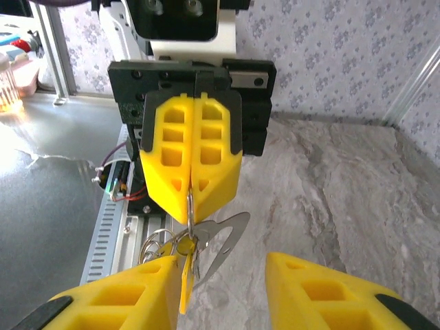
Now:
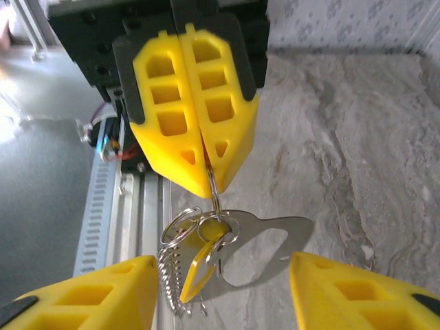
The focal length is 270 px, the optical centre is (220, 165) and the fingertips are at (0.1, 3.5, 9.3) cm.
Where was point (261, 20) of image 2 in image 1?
[266, 103]
